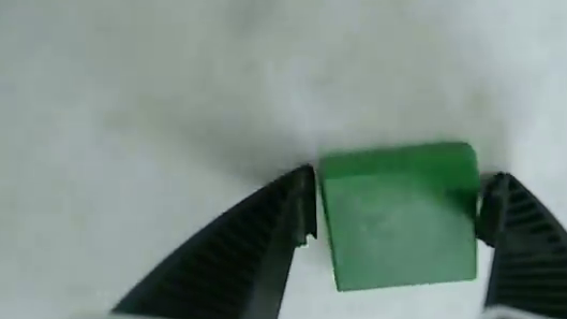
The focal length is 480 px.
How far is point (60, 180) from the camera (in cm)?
12.0
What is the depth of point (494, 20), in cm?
10.4
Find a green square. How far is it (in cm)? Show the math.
Location: (401, 204)
Opposite edges: (328, 224), (475, 209)
Span in the image = sqrt((475 - 328)^2 + (224 - 209)^2) = 148 px
Real span: about 3.6 cm
Distance = focal length * real span / span in the image = 480 * 3.6 / 148 = 11.7 cm
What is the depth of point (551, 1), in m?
0.102
